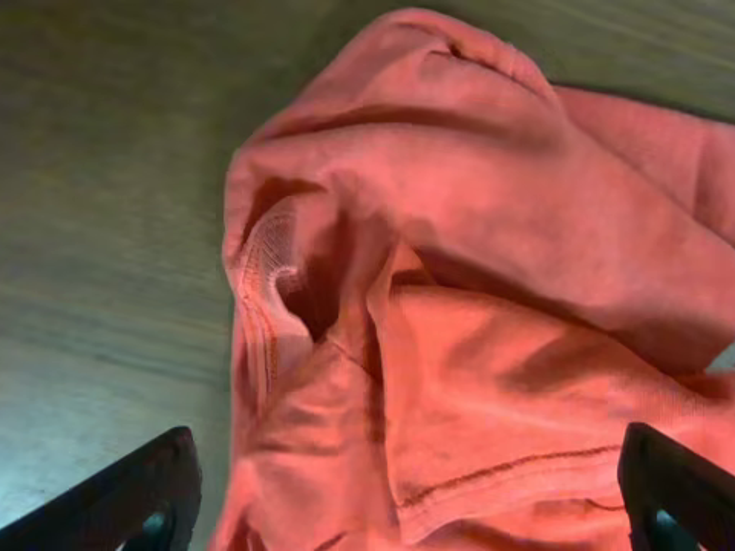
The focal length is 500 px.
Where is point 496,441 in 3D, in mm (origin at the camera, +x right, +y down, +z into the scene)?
(46, 59, 172)

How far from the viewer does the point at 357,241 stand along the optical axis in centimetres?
17.7

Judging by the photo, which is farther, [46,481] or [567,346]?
[46,481]

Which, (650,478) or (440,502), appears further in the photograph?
(440,502)

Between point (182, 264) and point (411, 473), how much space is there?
111 millimetres

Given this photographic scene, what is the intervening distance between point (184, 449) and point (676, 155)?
0.187 meters

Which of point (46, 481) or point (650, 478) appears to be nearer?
point (650, 478)

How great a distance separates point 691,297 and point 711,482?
0.445 feet

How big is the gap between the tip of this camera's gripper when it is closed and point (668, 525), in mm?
46

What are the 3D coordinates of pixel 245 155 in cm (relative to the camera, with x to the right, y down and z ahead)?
(-4.1, -4.1, 17.4)

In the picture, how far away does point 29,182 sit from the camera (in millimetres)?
186

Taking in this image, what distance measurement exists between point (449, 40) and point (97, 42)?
123mm

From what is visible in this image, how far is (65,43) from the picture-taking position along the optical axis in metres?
0.183

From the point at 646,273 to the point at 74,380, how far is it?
21.3 cm

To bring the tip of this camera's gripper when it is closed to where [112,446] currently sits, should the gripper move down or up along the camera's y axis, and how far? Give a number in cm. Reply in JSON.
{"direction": "down", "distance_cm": 2.9}

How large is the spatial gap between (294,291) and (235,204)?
0.037 metres

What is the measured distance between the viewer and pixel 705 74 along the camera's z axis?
6.94 inches

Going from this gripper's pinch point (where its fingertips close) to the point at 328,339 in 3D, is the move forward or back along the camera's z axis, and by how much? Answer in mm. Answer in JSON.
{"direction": "forward", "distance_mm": 80}

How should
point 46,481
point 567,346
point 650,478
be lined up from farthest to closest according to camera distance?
1. point 46,481
2. point 567,346
3. point 650,478

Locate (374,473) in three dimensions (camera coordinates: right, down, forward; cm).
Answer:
(0.3, 7.1, 17.9)

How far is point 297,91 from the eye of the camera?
0.181 metres

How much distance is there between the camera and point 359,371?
17.5cm

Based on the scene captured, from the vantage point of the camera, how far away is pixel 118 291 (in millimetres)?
187

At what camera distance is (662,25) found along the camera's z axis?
0.577 feet

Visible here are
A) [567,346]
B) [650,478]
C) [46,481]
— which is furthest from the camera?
[46,481]

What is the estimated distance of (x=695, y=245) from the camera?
17.5 cm

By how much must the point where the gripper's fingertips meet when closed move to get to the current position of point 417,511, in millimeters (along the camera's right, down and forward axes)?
(10, 51, 81)
